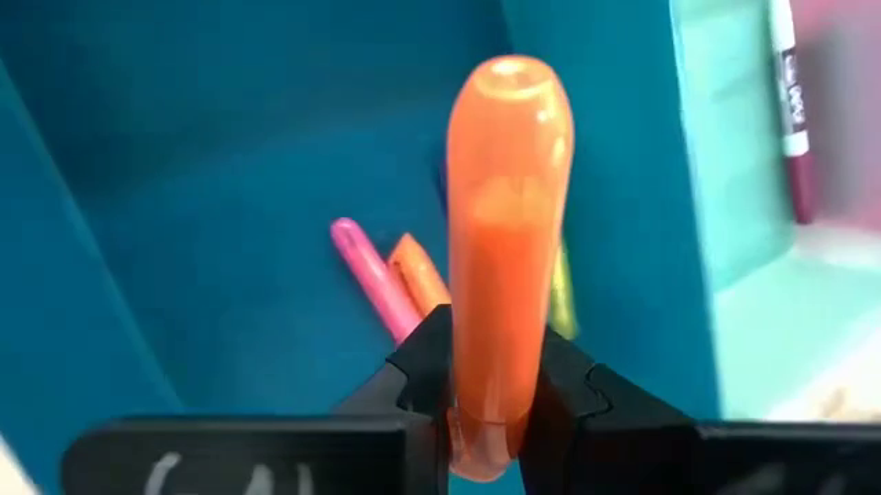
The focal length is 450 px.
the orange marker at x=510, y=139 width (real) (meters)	0.013
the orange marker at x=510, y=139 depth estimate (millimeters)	47
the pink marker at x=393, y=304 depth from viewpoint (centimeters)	16.8
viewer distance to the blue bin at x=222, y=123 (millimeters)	146
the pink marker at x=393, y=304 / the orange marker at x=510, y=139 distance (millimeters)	127
